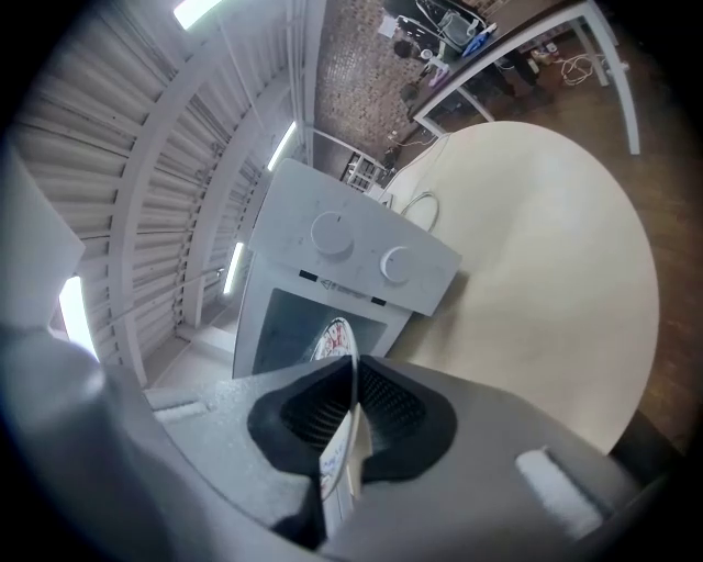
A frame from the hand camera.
measured depth of the spot at (445, 192) = 29 cm
lens-to-spot at (445, 143) distance = 33 cm
the spot at (334, 250) camera range = 15 cm
camera-nearest of the spot at (359, 175) and the spot at (502, 237) = the spot at (502, 237)
